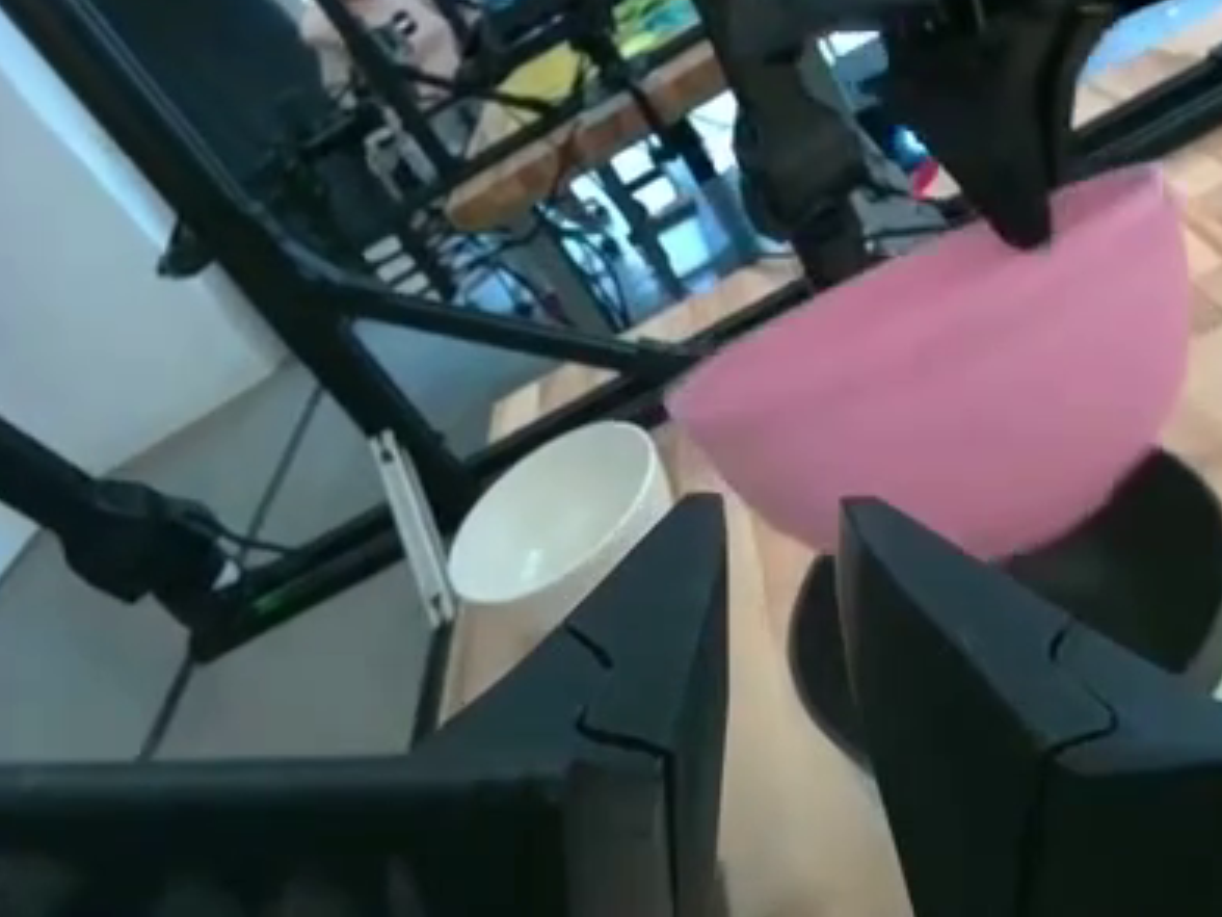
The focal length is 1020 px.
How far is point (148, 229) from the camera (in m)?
3.735
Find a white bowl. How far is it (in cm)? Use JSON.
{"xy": [572, 506], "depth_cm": 67.8}
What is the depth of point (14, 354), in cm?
375.2
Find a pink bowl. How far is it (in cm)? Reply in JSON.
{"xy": [958, 388], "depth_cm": 24.3}
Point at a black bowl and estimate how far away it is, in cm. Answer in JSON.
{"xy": [1139, 572], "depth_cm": 32.6}
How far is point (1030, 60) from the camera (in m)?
0.299
